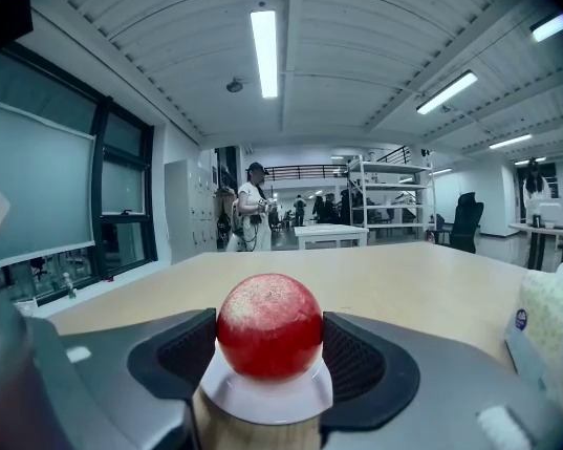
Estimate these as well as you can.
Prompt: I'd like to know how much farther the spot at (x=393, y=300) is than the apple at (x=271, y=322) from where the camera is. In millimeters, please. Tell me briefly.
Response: About 129 millimetres further away.

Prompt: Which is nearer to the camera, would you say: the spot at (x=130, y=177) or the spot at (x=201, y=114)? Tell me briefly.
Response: The spot at (x=130, y=177), it seems.

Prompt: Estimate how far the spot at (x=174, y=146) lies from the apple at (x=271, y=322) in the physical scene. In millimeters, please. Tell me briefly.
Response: Looks like 3066 millimetres.

